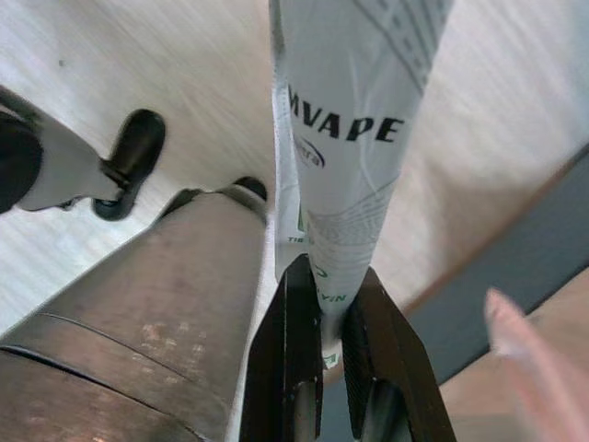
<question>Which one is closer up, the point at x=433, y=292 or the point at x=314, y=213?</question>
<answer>The point at x=314, y=213.</answer>
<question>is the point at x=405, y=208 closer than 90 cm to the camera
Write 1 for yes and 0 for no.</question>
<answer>1</answer>
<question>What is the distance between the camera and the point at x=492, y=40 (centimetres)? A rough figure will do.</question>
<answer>61 cm from the camera.</answer>
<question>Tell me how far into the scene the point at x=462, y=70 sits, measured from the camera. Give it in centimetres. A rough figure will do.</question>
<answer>I'd say 61 cm.</answer>
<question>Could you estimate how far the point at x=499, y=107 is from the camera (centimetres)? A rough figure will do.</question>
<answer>Looks like 62 cm.</answer>
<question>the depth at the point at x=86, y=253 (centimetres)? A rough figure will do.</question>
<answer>65 cm.</answer>
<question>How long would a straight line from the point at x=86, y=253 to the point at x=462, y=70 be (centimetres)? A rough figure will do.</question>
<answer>Roughly 71 cm.</answer>
